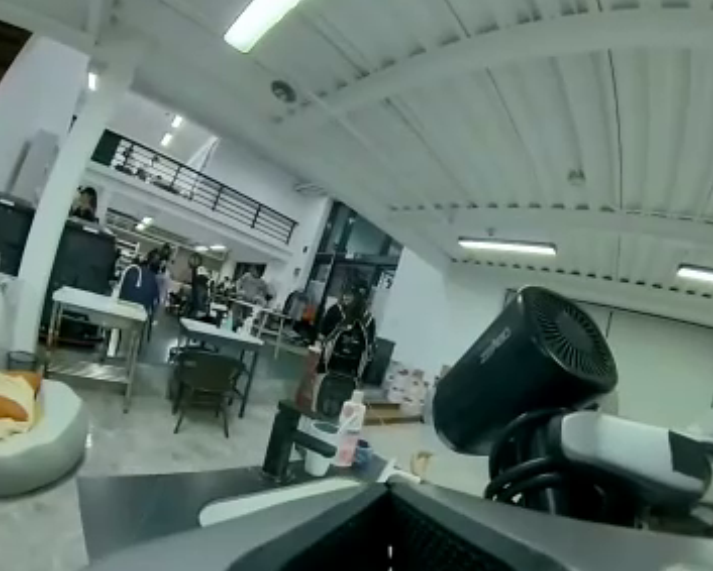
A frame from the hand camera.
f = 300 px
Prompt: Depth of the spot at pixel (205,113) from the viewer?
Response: Relative to the camera, the spot at pixel (205,113) sits at a depth of 8.7 ft.

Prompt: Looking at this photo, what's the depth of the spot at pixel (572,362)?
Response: The spot at pixel (572,362) is at a depth of 0.4 ft.

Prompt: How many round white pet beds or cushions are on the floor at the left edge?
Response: One

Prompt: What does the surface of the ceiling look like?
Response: It is pale and ridged, with long parallel lines running across it.

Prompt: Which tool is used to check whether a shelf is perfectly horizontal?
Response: A spirit level

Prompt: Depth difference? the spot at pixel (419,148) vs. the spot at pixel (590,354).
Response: The depth of the spot at pixel (419,148) exceeds that of the spot at pixel (590,354) by 8.6 ft.

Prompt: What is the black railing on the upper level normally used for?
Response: It keeps people from falling off the edge of the upper floor.

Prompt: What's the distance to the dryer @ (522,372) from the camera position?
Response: The depth of the dryer @ (522,372) is 0.4 ft.

